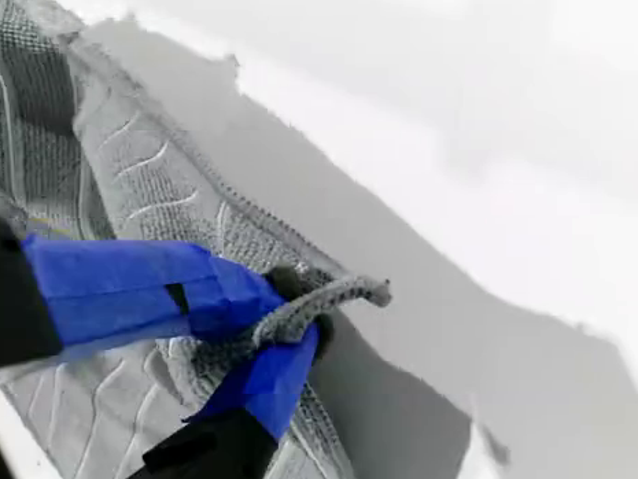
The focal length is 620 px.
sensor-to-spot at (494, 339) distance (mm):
186
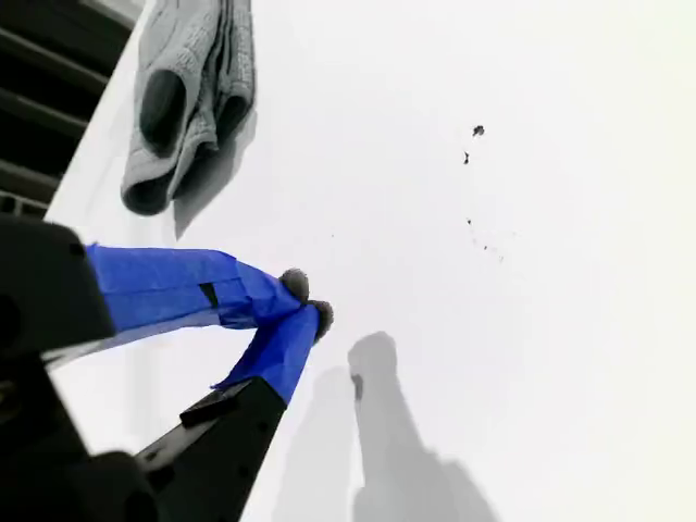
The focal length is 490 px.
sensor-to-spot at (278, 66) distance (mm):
258
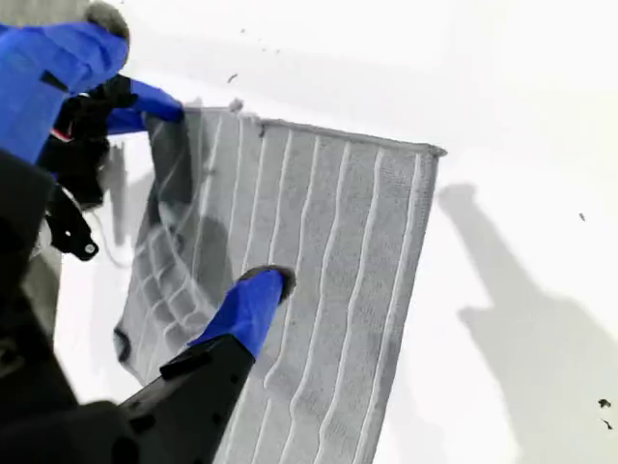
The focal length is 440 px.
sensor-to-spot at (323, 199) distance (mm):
258
